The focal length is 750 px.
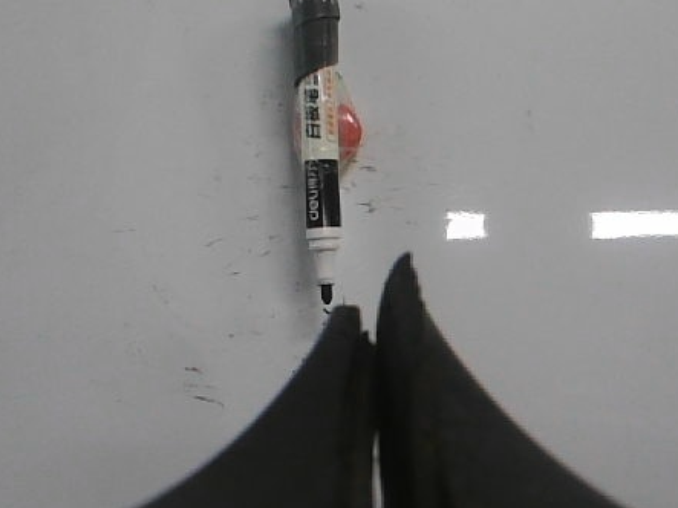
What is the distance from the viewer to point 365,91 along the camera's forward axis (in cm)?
33.2

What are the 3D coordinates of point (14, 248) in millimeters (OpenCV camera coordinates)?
(-141, -3, 340)

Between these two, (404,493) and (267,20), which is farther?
(267,20)

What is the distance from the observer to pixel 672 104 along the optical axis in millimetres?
322

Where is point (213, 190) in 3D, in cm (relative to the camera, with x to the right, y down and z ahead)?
(-5.5, -2.8, 33.5)

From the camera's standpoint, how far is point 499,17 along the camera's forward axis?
329 mm

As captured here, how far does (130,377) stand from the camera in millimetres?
333

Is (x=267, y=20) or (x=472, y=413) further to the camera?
(x=267, y=20)

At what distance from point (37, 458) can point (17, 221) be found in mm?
101

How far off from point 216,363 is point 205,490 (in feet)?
0.86

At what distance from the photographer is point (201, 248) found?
334mm

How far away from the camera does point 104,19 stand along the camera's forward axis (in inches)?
13.45

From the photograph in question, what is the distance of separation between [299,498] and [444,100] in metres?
0.28

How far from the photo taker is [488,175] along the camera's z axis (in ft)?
1.07

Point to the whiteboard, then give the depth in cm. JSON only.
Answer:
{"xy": [657, 37], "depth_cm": 32.4}

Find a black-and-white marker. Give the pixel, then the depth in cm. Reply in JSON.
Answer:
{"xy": [317, 146], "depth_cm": 30.6}

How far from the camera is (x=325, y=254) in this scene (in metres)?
0.31

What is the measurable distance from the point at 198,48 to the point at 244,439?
28.3 centimetres
